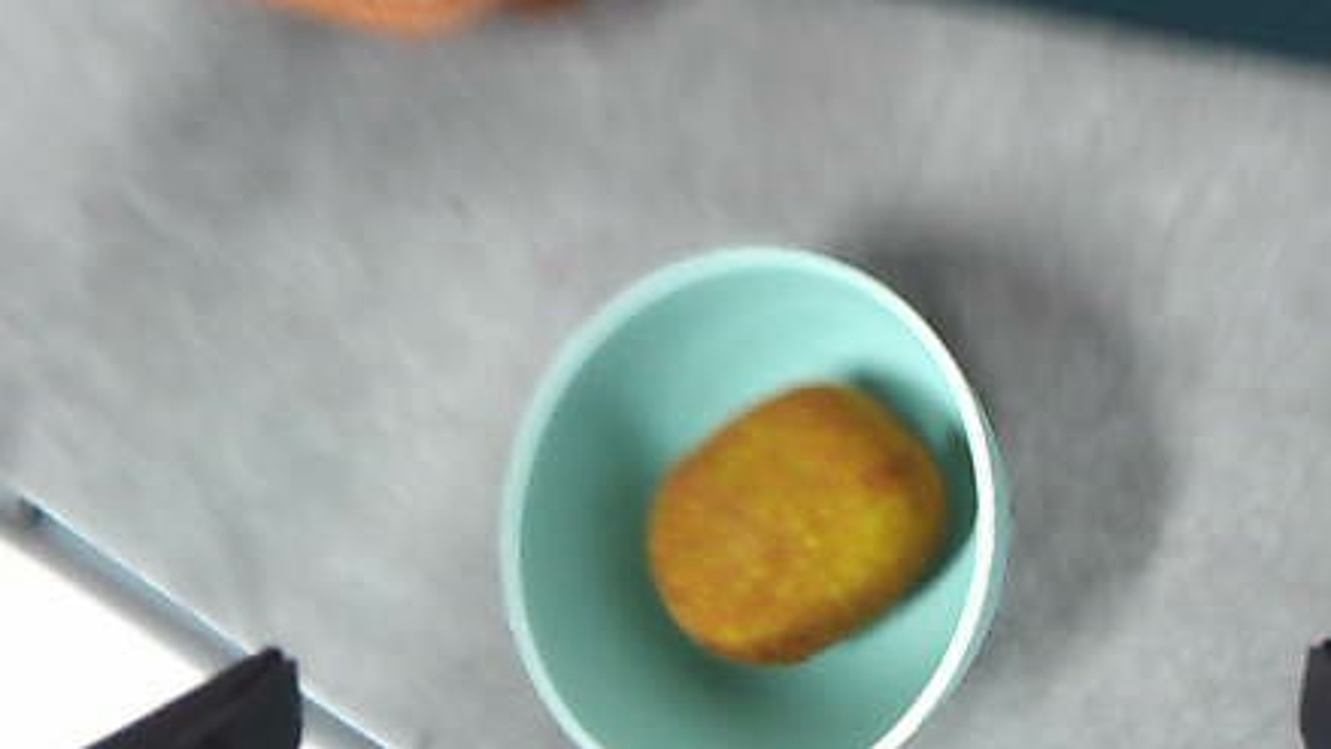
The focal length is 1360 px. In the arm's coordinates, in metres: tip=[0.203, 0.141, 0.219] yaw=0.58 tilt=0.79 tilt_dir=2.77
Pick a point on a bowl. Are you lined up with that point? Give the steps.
Bowl: pixel (604, 544)
Going straight down, the gripper lands at: (1269, 709)
Gap right in the picture ≈ -0.148 m
Gap up in the picture ≈ 0.037 m
Picture right, in the arm's axes = (cos(yaw), sin(yaw)) = (cos(0.58), sin(0.58)) = (0.836, 0.548)
Picture up, in the arm's axes = (-sin(yaw), cos(yaw)) = (-0.548, 0.836)
Move = gap right × picture right + gap up × picture up = -0.148 × (0.836, 0.548) + 0.037 × (-0.548, 0.836) = (-0.144, -0.050) m
Goal = tip + move = (0.203, 0.141) + (-0.144, -0.050) = (0.059, 0.091) m
Distance to move = √((-0.144)² + (-0.050)²) = 0.152 m
Lined up (within 0.02 m)? 0.152 ≥ 0.02, so no
